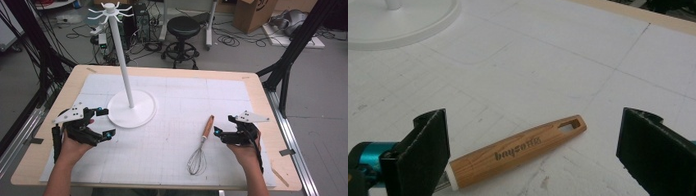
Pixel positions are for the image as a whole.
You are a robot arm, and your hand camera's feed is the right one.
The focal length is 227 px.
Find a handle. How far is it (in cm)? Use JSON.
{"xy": [518, 149], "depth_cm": 17.0}
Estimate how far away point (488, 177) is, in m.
0.17
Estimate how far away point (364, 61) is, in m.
0.28
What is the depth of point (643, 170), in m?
0.09
